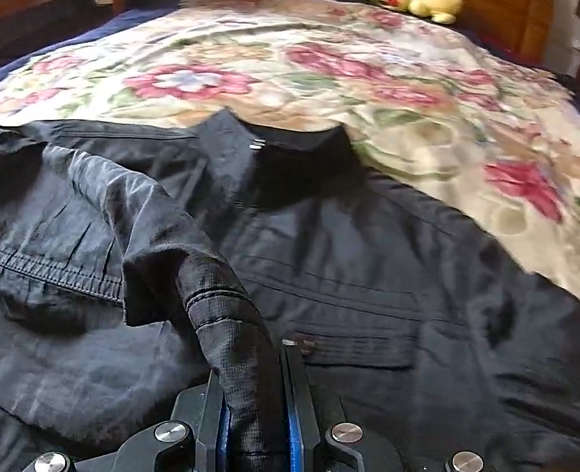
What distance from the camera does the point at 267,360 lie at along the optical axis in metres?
0.090

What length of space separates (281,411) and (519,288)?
0.951ft

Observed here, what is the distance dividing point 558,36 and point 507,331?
1781 millimetres

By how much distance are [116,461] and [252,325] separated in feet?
0.153

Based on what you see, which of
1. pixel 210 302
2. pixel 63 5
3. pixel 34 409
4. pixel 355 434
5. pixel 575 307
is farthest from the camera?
pixel 63 5

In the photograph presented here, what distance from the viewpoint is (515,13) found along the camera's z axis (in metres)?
1.250

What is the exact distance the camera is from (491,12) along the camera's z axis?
4.197 ft

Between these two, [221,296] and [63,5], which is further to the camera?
[63,5]

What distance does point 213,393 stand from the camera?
85mm

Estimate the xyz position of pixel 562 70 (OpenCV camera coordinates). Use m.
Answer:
(1.251, -0.761, 1.356)

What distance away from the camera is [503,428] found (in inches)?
7.65

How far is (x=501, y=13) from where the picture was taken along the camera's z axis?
1.269 meters

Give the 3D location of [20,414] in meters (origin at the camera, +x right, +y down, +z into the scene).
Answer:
(-0.127, 0.084, 0.140)

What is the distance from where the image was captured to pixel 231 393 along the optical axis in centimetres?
8.2

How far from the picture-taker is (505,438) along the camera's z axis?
18.9 centimetres

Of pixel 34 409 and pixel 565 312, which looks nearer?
pixel 34 409

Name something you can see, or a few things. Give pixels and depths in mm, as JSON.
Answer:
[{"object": "sleeve cuff", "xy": [235, 333], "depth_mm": 91}]
